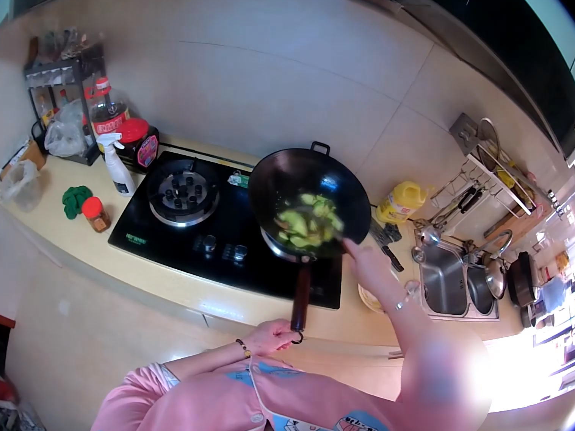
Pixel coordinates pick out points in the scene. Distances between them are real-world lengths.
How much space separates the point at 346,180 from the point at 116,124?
31.78 inches

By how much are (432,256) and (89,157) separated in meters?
1.786

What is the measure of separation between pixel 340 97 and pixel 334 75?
7.5 cm

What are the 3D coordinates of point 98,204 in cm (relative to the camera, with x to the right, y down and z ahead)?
(-56.3, -3.6, 53.0)

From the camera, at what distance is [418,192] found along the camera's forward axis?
78.1cm

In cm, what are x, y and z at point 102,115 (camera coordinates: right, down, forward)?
(-61.2, -34.0, 54.7)

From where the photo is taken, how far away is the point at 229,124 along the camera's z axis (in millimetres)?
805

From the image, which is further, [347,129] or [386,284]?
[347,129]

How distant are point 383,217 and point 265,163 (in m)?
0.542

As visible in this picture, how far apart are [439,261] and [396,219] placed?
56.0 centimetres

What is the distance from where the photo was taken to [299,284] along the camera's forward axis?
0.495m

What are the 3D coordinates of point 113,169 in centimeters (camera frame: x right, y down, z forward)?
(-53.7, -14.5, 57.1)

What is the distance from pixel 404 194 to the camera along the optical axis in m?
0.791

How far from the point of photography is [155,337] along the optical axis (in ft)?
3.036

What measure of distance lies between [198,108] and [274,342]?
789mm

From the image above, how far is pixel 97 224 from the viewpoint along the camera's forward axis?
1.769 ft

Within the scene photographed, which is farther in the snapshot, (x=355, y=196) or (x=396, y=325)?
(x=355, y=196)

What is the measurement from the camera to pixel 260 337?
0.382 metres

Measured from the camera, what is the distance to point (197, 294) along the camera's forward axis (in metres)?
0.585

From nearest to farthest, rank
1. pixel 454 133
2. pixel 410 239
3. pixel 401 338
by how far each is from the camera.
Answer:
pixel 401 338 → pixel 454 133 → pixel 410 239

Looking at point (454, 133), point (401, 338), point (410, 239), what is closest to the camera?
point (401, 338)

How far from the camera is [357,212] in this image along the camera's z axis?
675mm
